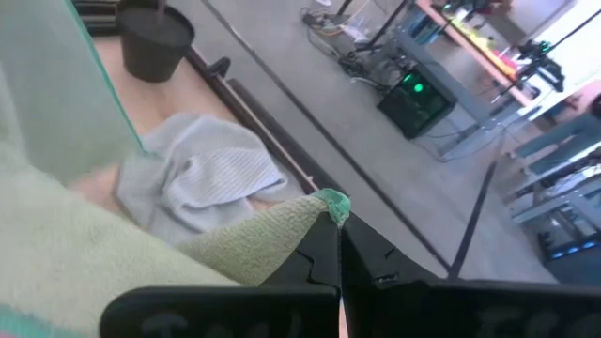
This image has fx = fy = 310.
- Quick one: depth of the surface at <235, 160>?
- 51.1 centimeters, roughly.
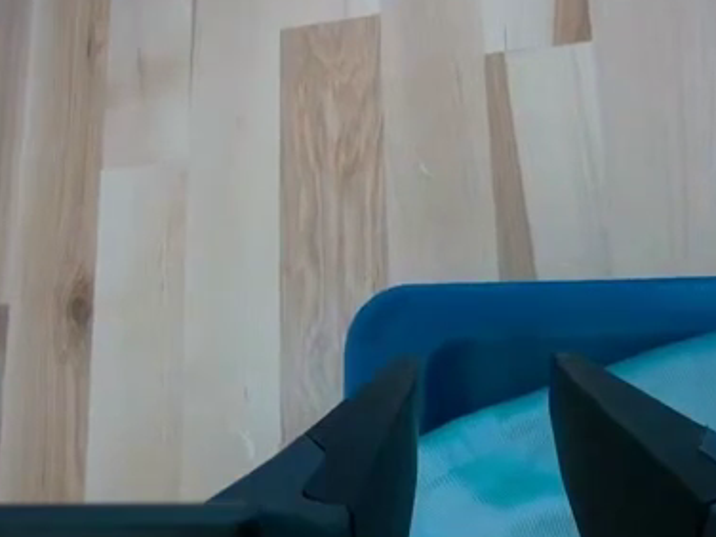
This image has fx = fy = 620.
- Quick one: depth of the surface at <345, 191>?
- 26.0 centimeters, roughly.
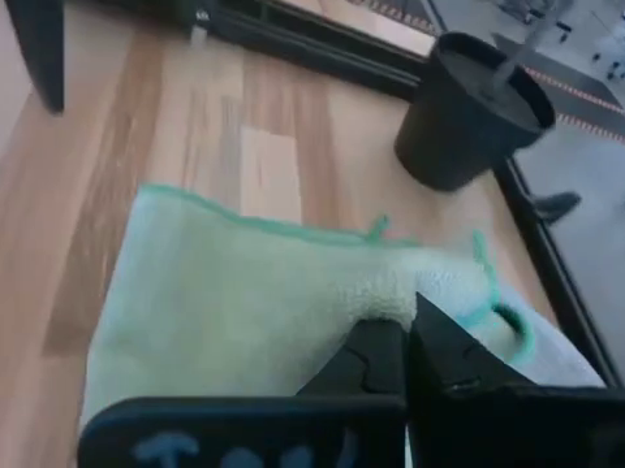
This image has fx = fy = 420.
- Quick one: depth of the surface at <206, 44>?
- 37.4 centimeters, roughly.
